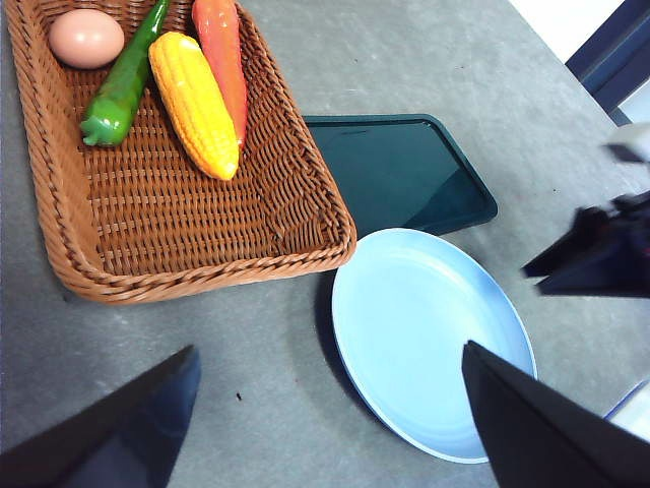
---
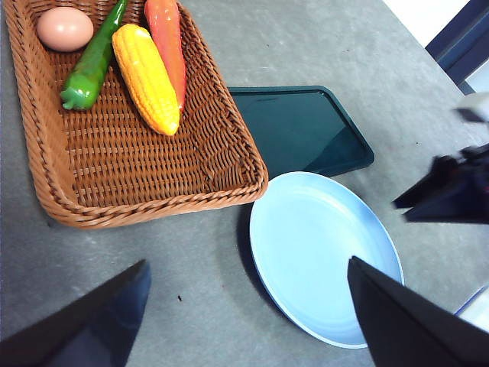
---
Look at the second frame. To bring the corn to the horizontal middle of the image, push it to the right.
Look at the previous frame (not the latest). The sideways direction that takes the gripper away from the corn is right.
